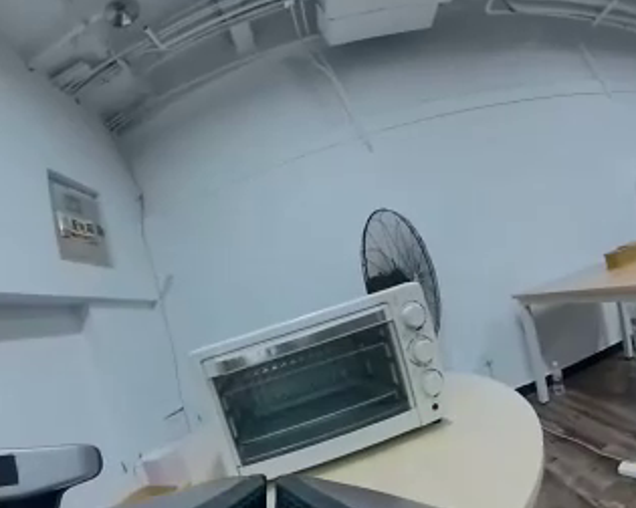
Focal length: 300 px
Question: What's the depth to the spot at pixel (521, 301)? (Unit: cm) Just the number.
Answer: 173.0

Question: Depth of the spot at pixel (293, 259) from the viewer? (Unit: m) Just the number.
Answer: 2.032

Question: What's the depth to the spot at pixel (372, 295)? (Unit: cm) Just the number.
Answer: 51.7

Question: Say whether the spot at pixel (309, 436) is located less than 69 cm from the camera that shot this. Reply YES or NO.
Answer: YES

